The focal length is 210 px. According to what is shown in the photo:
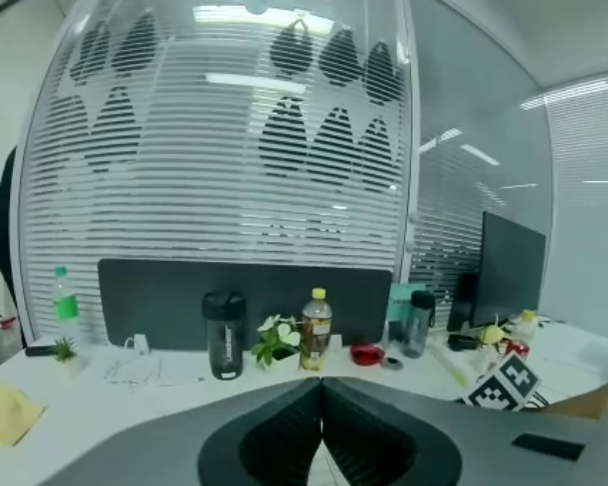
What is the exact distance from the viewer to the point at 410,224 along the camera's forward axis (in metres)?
0.626

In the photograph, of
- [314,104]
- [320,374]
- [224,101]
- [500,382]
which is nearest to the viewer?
[500,382]

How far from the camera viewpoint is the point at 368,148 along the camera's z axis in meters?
0.644

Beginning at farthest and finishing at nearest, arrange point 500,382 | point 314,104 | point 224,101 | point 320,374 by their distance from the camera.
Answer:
point 314,104 > point 224,101 > point 320,374 > point 500,382

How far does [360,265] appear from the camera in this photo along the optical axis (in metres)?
0.631

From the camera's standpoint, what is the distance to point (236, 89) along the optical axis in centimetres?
55.2

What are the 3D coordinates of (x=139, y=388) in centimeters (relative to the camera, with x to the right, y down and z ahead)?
(-36.0, 29.6, 33.3)

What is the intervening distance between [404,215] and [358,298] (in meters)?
0.300

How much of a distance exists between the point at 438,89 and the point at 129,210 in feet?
3.584

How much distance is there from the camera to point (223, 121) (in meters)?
0.551

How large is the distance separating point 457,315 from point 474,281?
0.475ft

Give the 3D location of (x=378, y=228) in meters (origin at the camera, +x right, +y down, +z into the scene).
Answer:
(0.231, -0.048, 0.646)

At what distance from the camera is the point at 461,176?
2.287ft

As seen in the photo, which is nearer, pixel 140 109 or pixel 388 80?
pixel 140 109

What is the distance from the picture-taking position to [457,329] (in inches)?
26.12

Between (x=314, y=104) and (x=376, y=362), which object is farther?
(x=314, y=104)

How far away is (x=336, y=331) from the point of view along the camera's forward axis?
56.5cm

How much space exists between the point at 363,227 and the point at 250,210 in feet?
1.078

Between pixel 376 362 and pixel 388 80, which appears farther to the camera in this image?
pixel 388 80

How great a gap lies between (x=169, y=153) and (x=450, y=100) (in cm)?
97.7

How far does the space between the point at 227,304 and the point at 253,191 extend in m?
0.311

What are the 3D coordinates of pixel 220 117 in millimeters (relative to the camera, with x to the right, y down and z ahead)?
(-228, -349, 546)

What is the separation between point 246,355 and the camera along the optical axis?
0.509 m
